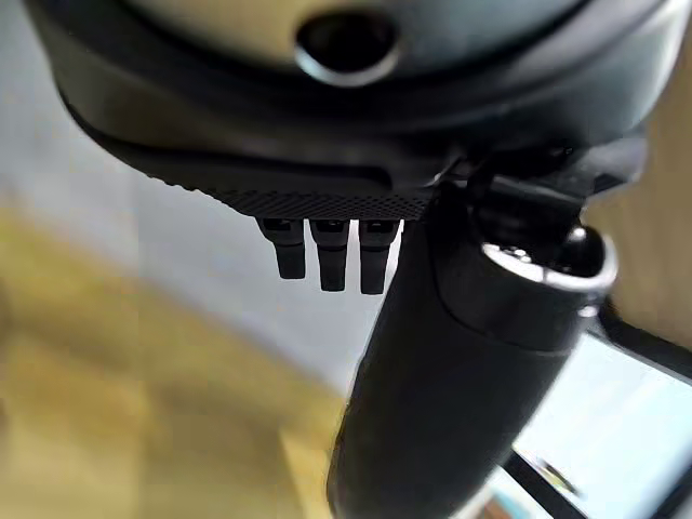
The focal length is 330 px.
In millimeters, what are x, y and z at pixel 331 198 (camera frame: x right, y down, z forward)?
(-7, -17, 74)

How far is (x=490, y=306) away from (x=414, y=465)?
0.04 metres

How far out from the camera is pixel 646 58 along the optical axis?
39 millimetres

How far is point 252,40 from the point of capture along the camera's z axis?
4.1cm

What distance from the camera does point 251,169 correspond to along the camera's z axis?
57mm

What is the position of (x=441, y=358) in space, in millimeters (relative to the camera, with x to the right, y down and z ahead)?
(16, 17, 64)

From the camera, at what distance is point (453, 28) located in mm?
39

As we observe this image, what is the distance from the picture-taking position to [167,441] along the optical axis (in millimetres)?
264

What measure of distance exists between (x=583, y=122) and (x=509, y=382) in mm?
44

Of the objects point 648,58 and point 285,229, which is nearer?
point 648,58

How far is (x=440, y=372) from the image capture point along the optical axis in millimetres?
65

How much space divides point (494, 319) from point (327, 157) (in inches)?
1.56

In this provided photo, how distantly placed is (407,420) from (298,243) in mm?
98

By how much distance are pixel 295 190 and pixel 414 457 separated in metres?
0.06

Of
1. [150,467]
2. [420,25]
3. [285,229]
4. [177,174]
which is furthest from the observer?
[150,467]

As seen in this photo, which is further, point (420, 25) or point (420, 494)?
point (420, 494)

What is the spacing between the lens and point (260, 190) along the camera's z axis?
0.213ft

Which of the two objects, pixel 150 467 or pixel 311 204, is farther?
pixel 150 467

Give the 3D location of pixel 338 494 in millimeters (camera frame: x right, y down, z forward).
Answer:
(-7, 64, 95)

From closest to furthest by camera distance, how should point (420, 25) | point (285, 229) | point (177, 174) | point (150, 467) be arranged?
point (420, 25) → point (177, 174) → point (285, 229) → point (150, 467)

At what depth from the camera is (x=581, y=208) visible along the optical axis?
53mm

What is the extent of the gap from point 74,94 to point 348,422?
8.7cm

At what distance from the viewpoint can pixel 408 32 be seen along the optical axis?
0.04m
